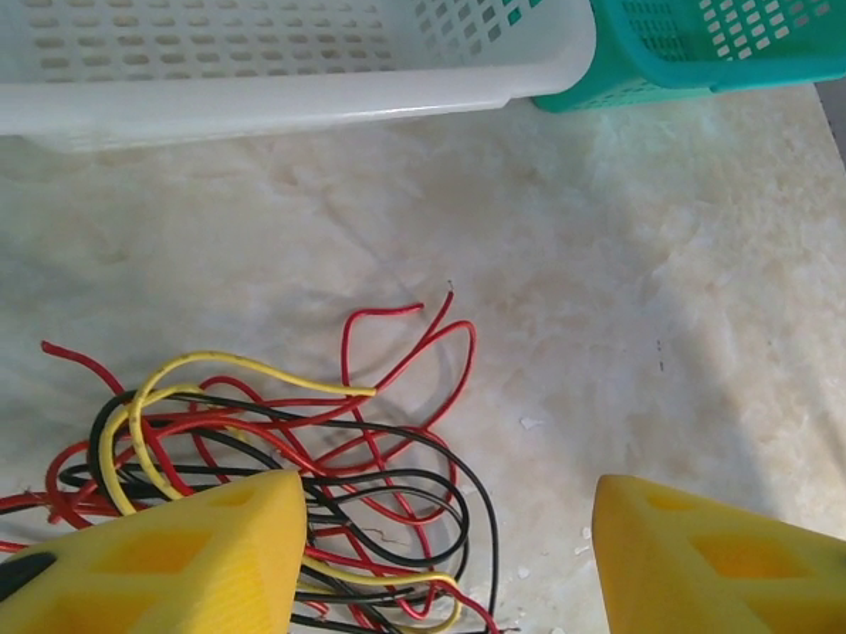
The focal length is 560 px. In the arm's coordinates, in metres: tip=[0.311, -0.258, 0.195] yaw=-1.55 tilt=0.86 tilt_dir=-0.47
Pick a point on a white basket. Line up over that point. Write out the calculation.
White basket: at (134, 48)
Where the gripper would land: (253, 470)
Offset right in the picture ≈ -0.074 m
Offset up in the picture ≈ 0.185 m
Picture right, in the arm's axes = (cos(yaw), sin(yaw)) = (cos(-1.55), sin(-1.55)) = (0.021, -1.000)
Picture up, in the arm's axes = (-sin(yaw), cos(yaw)) = (1.000, 0.021)
Move = offset right × picture right + offset up × picture up = -0.074 × (0.021, -1.000) + 0.185 × (1.000, 0.021) = (0.183, 0.078) m
Target = tip + move = (0.311, -0.258) + (0.183, 0.078) = (0.494, -0.180) m
Length of the move = √(0.183² + 0.078²) = 0.199 m
Lined up before the move (within 0.02 m)? 0.199 ≥ 0.02, so no
